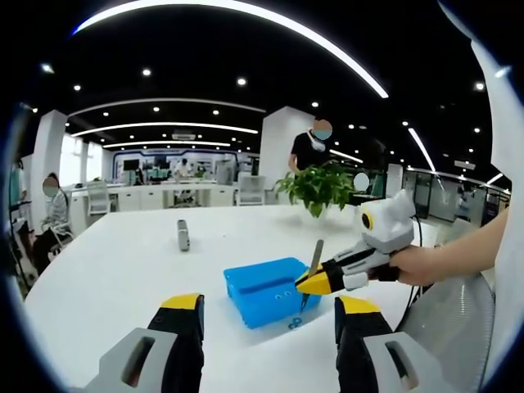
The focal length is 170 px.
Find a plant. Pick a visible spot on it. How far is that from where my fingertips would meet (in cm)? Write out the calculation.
Where the fingertips would meet: at (277, 295), depth: about 11.6 cm
Plant: at (322, 186), depth: about 73.2 cm
Ahead = object depth - fingertip depth = 73.2 - 11.6 = 61.6 cm
Right of the fingertips: about 21.9 cm
Down from the fingertips: about -18.0 cm
Total distance = sqrt(ahead^2 + right^2 + down^2) = sqrt(61.6^2 + 21.9^2 + (-18.0)^2) = 67.8 cm
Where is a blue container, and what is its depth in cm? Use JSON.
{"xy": [263, 292], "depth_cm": 32.2}
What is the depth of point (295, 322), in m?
0.248
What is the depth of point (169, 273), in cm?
33.9
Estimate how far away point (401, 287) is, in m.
0.323
